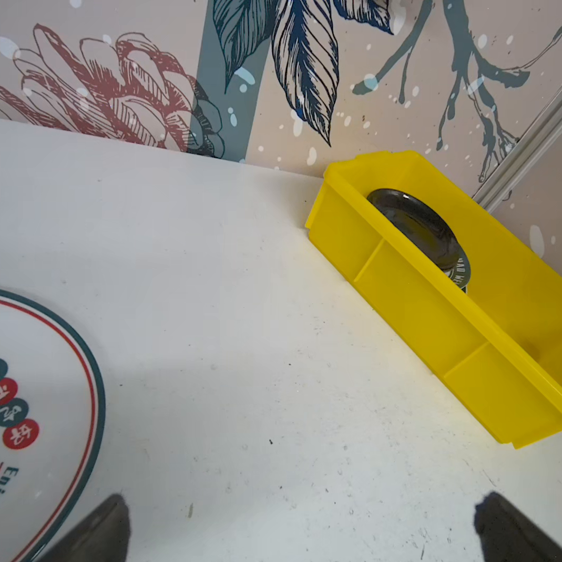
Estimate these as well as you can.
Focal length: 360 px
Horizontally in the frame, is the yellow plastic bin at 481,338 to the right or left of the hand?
right
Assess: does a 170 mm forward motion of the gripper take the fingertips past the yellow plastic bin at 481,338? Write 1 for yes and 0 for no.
0
